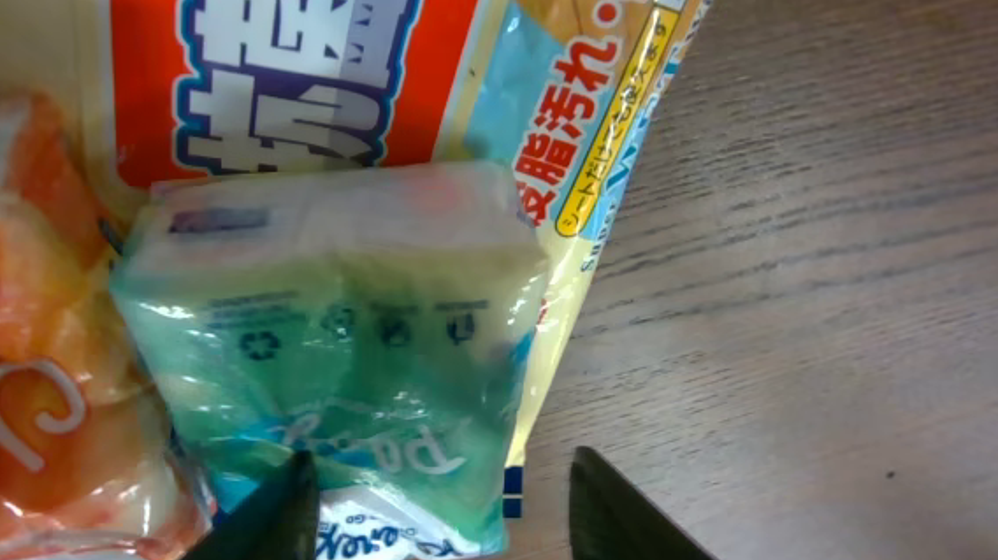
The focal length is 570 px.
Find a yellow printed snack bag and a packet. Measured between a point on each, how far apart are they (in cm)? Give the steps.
Yellow printed snack bag: pixel (225, 67), depth ≈ 7.3 cm
Packet: pixel (327, 294), depth ≈ 6.3 cm
Gap in the image plane ≈ 3.3 cm
Depth gap = 7.3 − 6.3 = 1.0 cm
Straight-line distance = √(gap in the image plane² + depth gap²) = √(3.3² + 1.0²) = 3.4 cm
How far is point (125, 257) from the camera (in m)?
0.064
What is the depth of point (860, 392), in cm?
18.1
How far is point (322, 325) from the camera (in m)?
0.064
